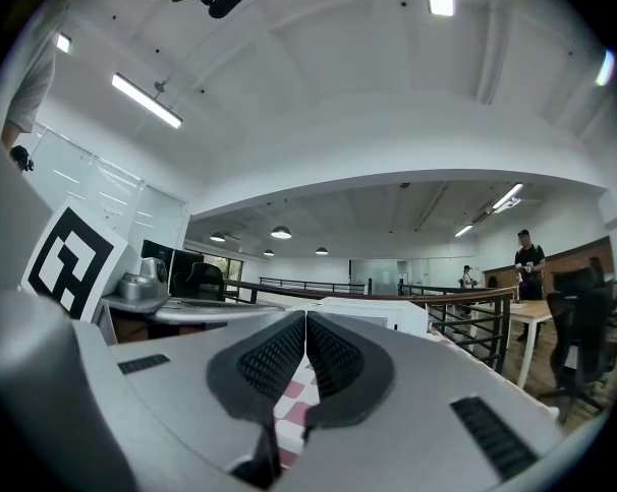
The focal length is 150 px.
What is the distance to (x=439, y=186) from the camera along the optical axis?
3.05 metres

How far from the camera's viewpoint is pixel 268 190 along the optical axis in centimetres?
196.8

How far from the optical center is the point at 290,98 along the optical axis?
189.9cm

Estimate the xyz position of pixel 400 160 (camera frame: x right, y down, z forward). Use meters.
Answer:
(0.961, -0.887, 1.325)

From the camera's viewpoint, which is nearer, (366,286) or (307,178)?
(307,178)

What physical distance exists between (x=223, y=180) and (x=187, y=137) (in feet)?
4.84

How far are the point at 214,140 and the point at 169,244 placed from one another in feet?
7.73

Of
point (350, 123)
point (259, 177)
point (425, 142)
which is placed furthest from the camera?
point (259, 177)

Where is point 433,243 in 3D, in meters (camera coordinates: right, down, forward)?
(4.542, -0.052, 4.714)

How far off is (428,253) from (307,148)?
5441 millimetres

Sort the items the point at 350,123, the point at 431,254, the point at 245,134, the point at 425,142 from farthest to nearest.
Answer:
1. the point at 431,254
2. the point at 245,134
3. the point at 350,123
4. the point at 425,142

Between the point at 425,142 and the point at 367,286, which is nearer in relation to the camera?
the point at 425,142

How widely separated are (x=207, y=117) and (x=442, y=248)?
25.064 feet

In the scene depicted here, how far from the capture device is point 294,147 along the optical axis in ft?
6.58

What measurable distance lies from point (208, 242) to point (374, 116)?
667.0 centimetres

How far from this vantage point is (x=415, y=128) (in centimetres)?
131.3

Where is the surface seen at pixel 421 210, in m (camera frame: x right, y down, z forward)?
(3.638, -1.105, 4.249)

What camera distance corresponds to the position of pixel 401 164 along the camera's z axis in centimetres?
131.1

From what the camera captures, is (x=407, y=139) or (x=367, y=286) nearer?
(x=407, y=139)

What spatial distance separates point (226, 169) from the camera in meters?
2.68

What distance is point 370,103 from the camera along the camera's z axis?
1628 millimetres

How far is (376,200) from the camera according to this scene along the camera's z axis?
13.731ft

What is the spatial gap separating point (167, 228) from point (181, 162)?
1.43 metres
